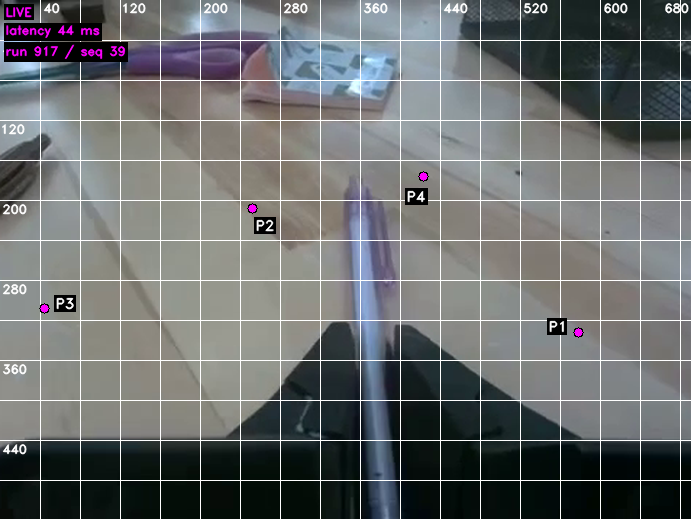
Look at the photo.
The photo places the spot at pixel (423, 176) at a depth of 6.3 inches.
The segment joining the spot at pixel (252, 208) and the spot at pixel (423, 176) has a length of 2.3 inches.
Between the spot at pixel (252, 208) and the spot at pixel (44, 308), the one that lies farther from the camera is the spot at pixel (252, 208).
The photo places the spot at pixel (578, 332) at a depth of 4.3 inches.
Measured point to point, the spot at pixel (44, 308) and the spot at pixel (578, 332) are 4.9 inches apart.
